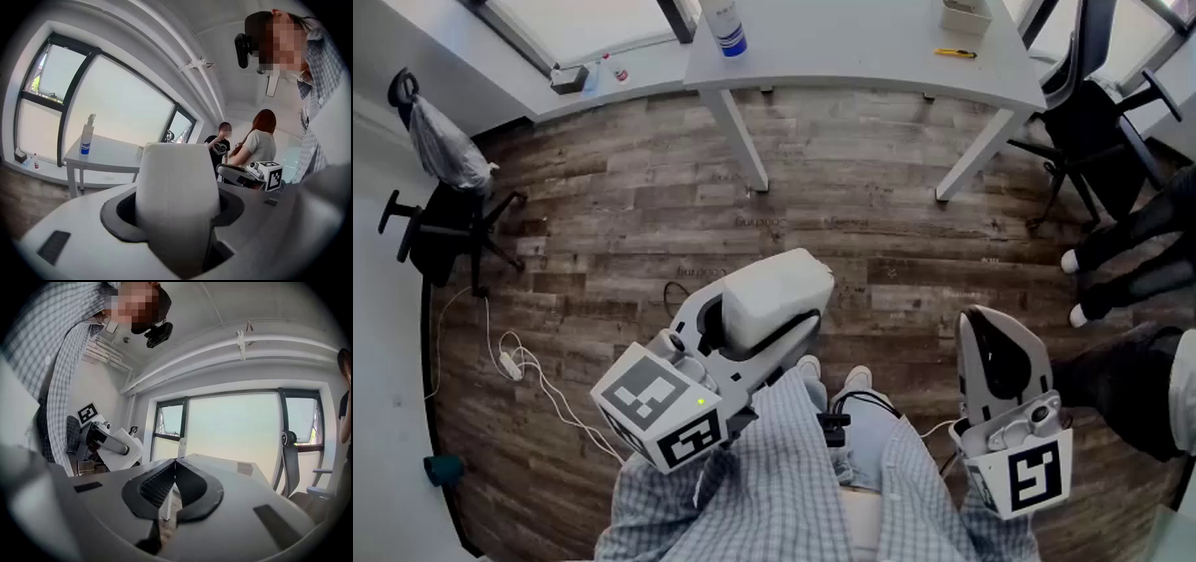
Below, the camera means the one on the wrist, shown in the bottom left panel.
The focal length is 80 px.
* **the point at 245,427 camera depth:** 104.0 cm
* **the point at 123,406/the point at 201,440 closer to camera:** The point at 201,440
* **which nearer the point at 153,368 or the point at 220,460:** The point at 220,460
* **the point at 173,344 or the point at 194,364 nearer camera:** The point at 194,364
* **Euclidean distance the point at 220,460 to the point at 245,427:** 67.0 cm
